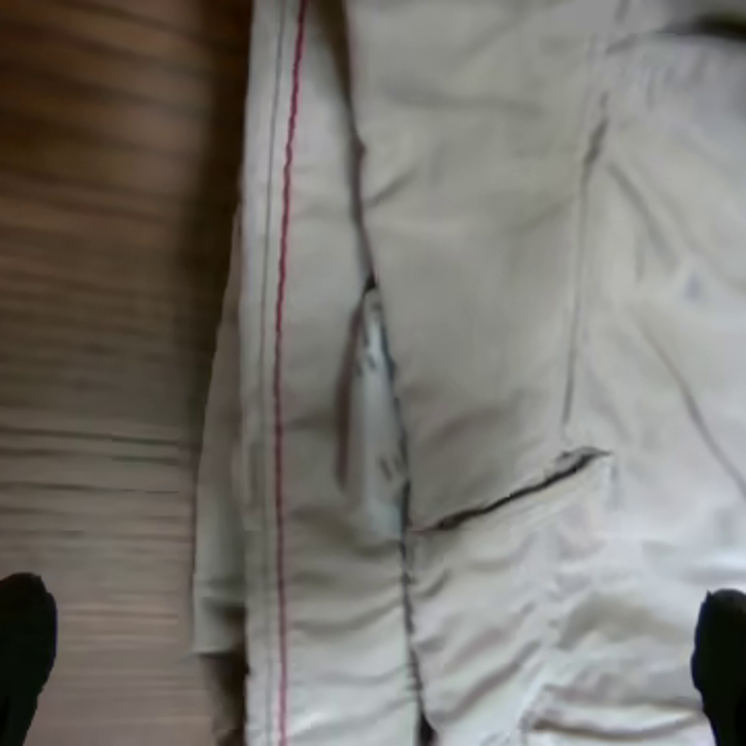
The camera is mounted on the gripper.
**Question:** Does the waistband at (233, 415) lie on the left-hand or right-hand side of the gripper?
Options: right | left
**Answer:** left

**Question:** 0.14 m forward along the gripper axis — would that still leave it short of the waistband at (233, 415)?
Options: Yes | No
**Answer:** No

